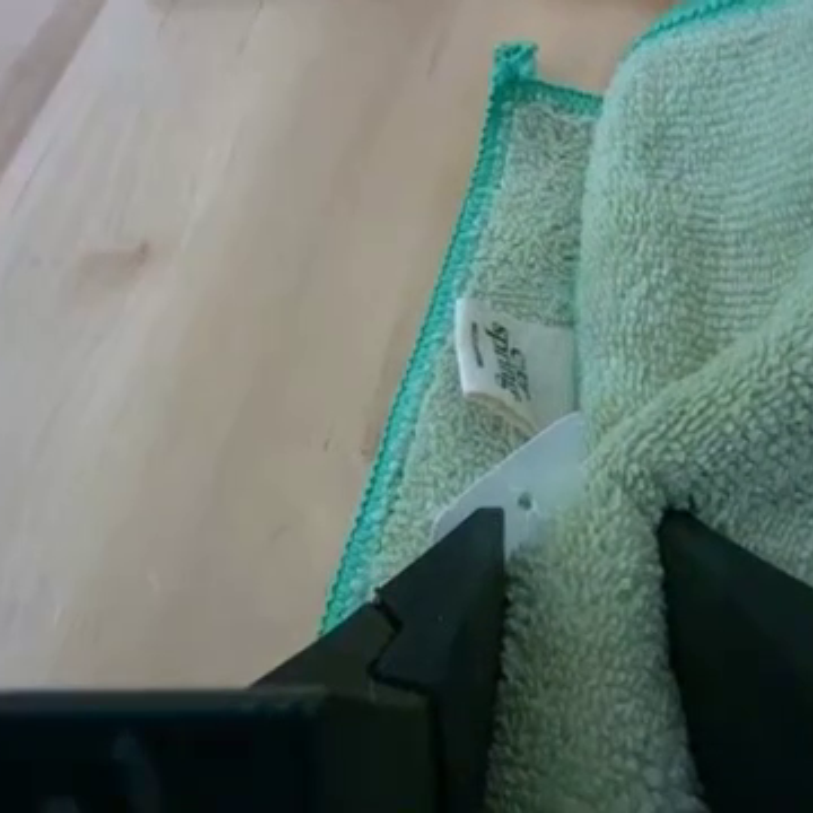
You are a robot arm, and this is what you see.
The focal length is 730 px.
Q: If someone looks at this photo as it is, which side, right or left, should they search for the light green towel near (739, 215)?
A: Right
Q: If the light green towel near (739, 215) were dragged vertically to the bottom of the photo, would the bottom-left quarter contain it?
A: No
